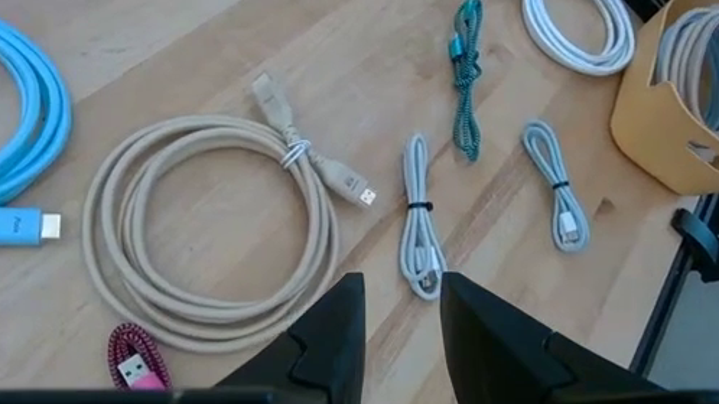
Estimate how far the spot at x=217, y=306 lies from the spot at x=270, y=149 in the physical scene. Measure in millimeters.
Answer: 107 millimeters
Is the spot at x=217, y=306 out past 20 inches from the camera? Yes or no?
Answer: No
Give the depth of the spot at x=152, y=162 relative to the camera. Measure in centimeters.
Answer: 28.4 centimeters
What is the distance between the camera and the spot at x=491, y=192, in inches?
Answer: 14.9 inches
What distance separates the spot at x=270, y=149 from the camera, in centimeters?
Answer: 31.2 centimeters
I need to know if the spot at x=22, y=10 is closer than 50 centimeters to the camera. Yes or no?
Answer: Yes
